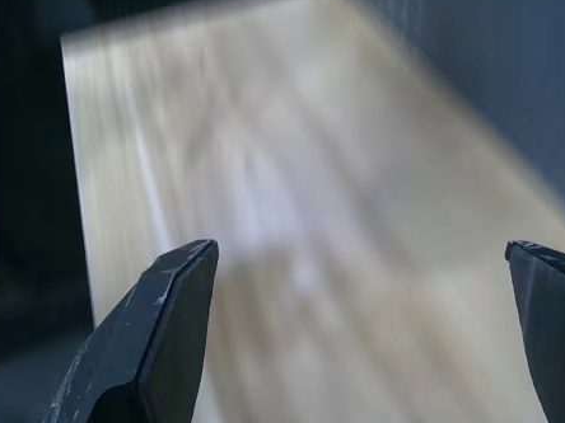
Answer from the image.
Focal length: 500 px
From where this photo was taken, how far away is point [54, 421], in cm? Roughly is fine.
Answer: 7 centimetres
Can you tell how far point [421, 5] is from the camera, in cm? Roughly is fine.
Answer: 39 centimetres
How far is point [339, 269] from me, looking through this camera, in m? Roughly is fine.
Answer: 0.30 metres
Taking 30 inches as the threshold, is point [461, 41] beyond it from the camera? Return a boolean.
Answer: False
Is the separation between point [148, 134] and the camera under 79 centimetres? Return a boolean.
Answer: True
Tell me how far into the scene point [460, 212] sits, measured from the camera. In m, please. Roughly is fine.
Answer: 0.31 metres
